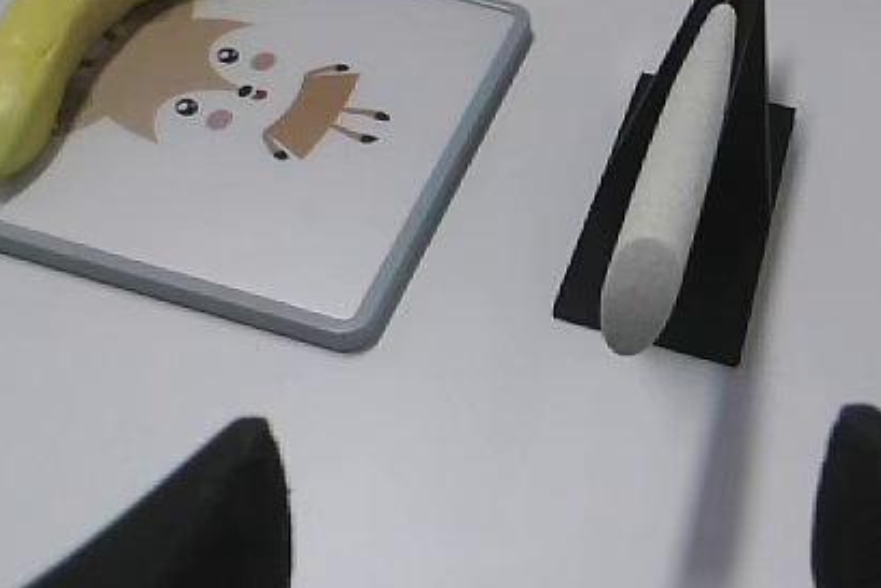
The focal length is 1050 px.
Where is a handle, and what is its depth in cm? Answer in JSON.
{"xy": [645, 272], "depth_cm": 26.8}
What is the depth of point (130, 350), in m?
0.399
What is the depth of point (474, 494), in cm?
37.4
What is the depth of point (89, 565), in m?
0.086
